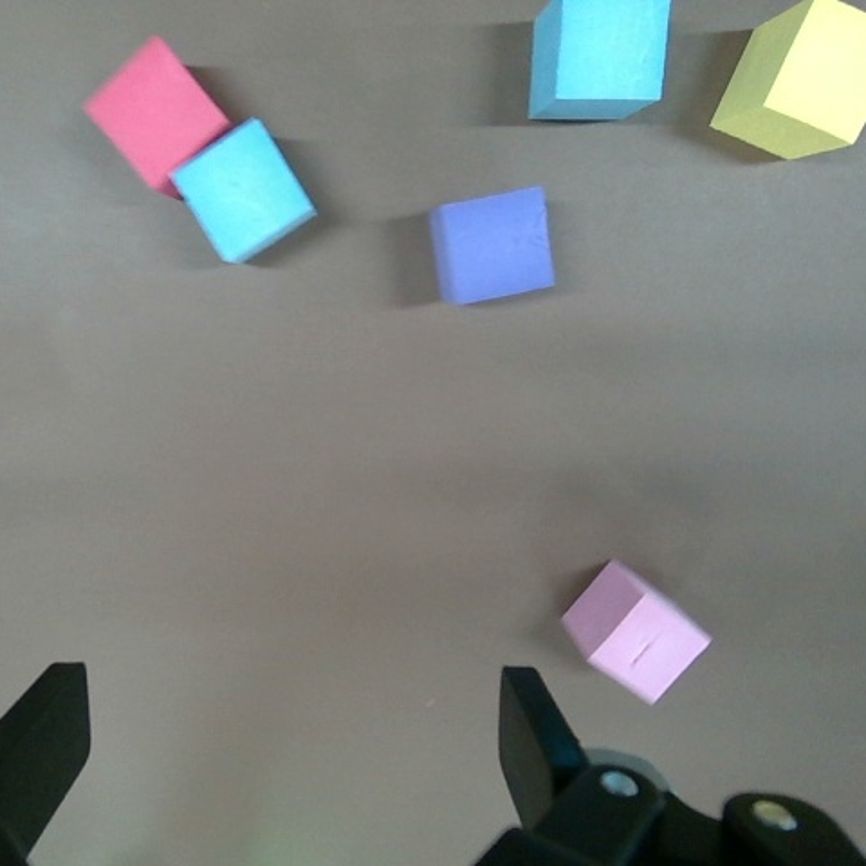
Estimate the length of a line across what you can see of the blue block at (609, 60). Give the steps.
Real span ≈ 7.6 cm
Edges: (533, 60), (664, 60)
Apparent span = 664 − 533 = 131 px
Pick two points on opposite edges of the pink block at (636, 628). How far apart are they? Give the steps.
Real span ≈ 6.6 cm
Edges: (601, 670), (663, 597)
Apparent span = √((663 − 601)² + (670 − 597)²) = 96 px
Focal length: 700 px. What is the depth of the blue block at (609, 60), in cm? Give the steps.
Distance from the camera = focal length × real span / apparent span = 700 × 7.6 / 131 = 40.6 cm
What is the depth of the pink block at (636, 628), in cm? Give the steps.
Distance from the camera = focal length × real span / apparent span = 700 × 6.6 / 96 = 48.1 cm
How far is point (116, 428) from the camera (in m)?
0.505
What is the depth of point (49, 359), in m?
0.493
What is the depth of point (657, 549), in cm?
53.0
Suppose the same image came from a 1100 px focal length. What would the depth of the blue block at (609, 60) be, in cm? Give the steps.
Distance from the camera = focal length × real span / apparent span = 1100 × 7.6 / 131 = 63.8 cm
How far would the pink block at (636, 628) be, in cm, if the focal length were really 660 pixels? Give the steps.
Distance from the camera = focal length × real span / apparent span = 660 × 6.6 / 96 = 45.4 cm
